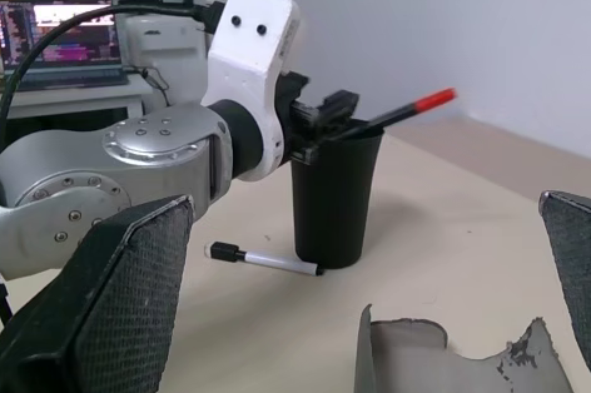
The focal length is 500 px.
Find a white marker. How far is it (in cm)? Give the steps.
Pixel: (226, 252)
Opposite edges: (205, 248), (323, 270)
Apparent size = √((323 − 205)² + (270 − 248)²) = 120 px
Real size ≈ 10.9 cm
Distance = focal length × real size / apparent size = 500 × 10.9 / 120 = 45.4 cm
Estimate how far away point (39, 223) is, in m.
0.21
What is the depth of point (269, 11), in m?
0.28
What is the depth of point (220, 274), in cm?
41.9
